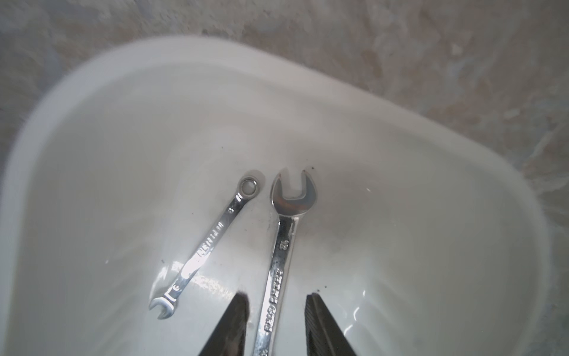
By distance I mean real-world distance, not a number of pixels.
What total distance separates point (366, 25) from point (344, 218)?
0.339 ft

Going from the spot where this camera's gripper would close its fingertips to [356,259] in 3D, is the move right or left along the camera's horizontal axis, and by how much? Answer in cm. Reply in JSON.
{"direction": "right", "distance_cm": 5.1}

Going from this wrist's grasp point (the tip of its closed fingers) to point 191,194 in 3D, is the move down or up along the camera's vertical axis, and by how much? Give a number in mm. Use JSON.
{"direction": "up", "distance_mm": 45}

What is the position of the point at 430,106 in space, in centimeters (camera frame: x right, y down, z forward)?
(9.2, -4.4, 12.0)

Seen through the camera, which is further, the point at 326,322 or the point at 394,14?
the point at 394,14

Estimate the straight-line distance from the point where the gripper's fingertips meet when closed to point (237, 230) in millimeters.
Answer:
43

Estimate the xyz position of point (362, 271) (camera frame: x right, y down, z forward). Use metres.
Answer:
(0.056, 0.053, 0.131)

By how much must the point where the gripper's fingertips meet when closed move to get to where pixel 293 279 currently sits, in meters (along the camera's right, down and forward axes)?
(0.009, 0.006, 0.033)

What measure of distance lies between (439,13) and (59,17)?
20.3cm

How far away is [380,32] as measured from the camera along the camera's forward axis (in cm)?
11.2

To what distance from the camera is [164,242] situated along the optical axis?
4.45 inches

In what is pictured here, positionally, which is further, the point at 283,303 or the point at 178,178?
the point at 283,303

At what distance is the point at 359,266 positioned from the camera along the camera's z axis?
130mm

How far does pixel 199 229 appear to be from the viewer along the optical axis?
11.5 centimetres

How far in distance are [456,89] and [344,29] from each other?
0.08 m

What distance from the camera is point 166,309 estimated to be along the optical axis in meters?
0.12

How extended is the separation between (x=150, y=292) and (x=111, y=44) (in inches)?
5.03

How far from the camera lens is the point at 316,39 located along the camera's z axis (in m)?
0.11

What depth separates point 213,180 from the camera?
0.11 meters

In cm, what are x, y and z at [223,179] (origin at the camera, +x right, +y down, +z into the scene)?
(-3.0, -0.2, 11.1)

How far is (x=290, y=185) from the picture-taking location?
0.12 metres

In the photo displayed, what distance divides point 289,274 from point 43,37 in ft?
0.59

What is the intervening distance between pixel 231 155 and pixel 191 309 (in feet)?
0.31

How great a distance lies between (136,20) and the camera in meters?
0.10
